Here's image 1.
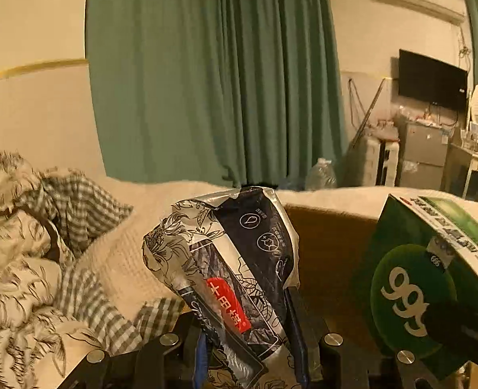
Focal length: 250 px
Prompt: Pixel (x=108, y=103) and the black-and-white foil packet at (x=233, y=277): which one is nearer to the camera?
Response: The black-and-white foil packet at (x=233, y=277) is nearer the lens.

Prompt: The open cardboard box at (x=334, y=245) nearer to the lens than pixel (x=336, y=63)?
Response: yes

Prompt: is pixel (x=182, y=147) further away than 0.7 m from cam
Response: yes

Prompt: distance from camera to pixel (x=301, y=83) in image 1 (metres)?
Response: I'd estimate 1.94 m.

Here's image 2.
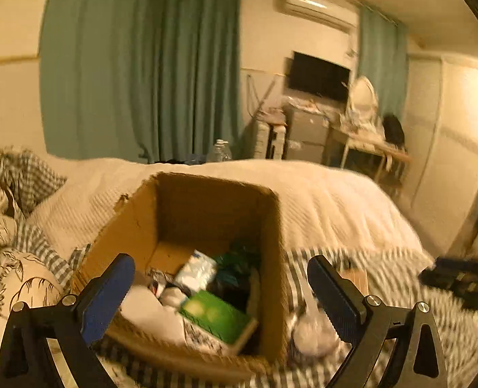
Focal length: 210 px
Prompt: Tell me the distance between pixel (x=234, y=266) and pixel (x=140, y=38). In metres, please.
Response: 2.00 m or so.

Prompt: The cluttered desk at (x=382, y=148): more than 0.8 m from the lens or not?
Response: yes

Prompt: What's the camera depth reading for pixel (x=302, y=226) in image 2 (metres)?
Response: Maybe 0.45 m.

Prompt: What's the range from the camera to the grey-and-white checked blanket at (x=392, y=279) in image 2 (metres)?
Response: About 0.30 m from the camera.

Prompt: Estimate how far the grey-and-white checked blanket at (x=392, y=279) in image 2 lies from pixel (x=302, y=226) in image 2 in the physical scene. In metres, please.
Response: 0.23 m

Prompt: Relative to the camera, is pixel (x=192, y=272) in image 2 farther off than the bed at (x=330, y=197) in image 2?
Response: no

